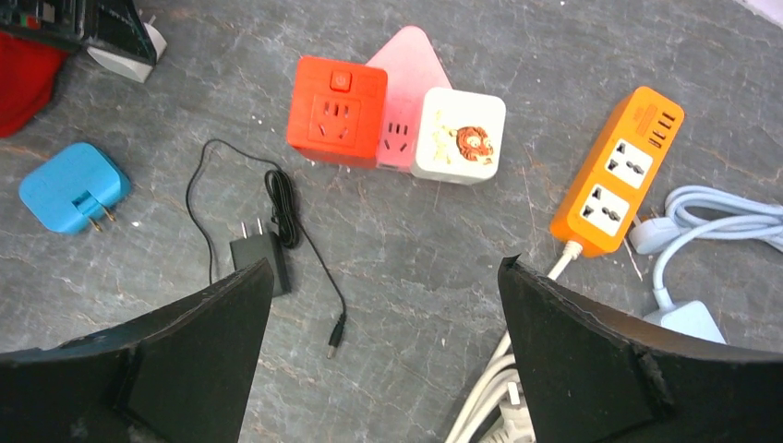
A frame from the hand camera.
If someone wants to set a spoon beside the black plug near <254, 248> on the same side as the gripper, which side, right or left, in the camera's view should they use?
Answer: right
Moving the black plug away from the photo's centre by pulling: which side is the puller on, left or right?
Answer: left
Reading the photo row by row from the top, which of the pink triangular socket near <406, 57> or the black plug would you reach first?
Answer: the pink triangular socket
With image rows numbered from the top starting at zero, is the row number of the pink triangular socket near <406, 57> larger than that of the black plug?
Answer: no
